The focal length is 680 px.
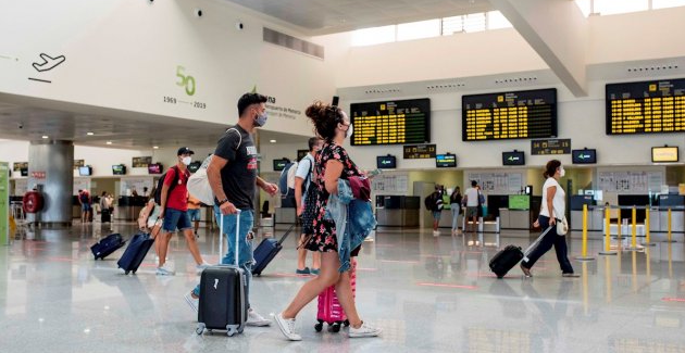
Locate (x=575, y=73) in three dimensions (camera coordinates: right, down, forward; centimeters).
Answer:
(619, -274, 1820)

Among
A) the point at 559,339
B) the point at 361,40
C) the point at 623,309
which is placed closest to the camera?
the point at 559,339

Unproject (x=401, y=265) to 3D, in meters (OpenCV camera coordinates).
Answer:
(0.93, 1.40, 10.75)

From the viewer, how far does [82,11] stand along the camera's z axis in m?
15.2

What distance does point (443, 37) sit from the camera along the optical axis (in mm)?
22156

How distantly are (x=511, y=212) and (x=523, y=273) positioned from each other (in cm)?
1445

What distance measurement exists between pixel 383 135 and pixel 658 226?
30.9ft

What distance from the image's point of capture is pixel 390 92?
77.1 ft

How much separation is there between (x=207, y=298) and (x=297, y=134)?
17.9 metres

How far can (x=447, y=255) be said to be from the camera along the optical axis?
12.8 metres

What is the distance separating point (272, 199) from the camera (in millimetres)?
28337

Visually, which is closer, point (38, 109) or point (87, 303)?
point (87, 303)

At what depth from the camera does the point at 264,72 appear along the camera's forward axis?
67.8 ft

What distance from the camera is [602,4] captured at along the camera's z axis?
70.0 ft

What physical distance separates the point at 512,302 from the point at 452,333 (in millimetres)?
1848

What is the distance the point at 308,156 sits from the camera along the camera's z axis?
7.99 m

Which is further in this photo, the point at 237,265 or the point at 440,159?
the point at 440,159

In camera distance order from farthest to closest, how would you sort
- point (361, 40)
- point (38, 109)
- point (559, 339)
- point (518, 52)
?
point (361, 40), point (518, 52), point (38, 109), point (559, 339)

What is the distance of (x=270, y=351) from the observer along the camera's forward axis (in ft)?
14.8

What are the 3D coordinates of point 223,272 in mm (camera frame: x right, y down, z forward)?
(-861, 692, 4952)

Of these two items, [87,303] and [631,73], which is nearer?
[87,303]

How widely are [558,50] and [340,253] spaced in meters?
12.9

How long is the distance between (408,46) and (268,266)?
1424cm
